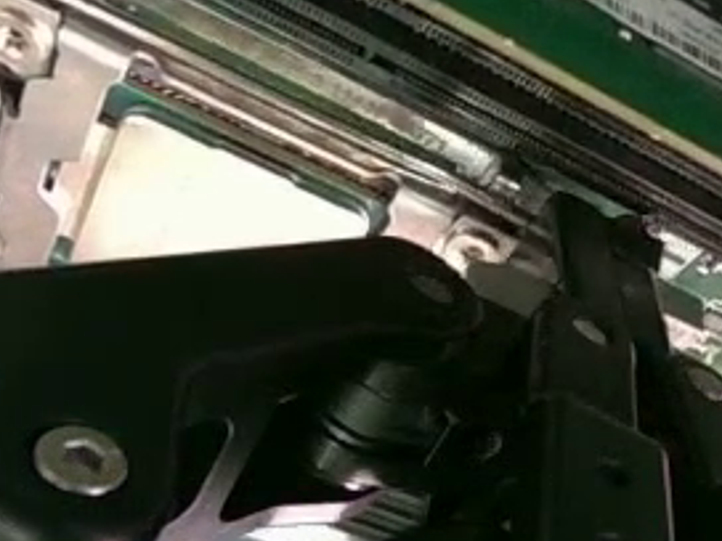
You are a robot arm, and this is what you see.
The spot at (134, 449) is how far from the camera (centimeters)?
About 7.7 cm.
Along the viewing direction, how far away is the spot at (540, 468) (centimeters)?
About 8.7 cm.
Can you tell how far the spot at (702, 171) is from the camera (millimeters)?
About 139 mm.
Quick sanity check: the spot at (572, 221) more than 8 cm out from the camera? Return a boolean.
True
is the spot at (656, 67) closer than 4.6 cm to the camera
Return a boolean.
False
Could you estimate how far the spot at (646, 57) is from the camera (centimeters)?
About 10.4 cm.
